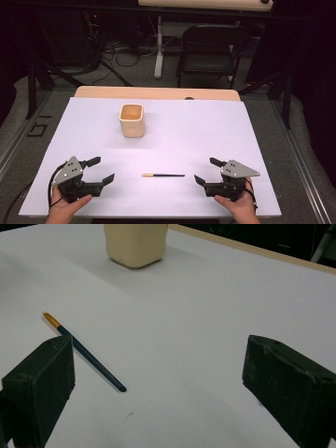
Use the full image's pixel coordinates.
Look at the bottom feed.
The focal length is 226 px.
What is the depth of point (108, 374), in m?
0.200
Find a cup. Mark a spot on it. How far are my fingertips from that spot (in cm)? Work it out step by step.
Where the fingertips would meet: pixel (156, 345), depth: about 11.2 cm
Cup: pixel (135, 234), depth: about 32.2 cm
Forward = object depth - fingertip depth = 32.2 - 11.2 = 21.0 cm
Right of the fingertips: about -1.3 cm
Down from the fingertips: about -14.6 cm
Total distance = sqrt(forward^2 + right^2 + down^2) = sqrt(21.0^2 + (-1.3)^2 + (-14.6)^2) = 25.6 cm
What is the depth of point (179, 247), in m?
0.442
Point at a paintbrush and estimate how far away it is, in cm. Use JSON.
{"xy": [84, 351], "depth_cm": 22.2}
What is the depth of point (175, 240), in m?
0.474
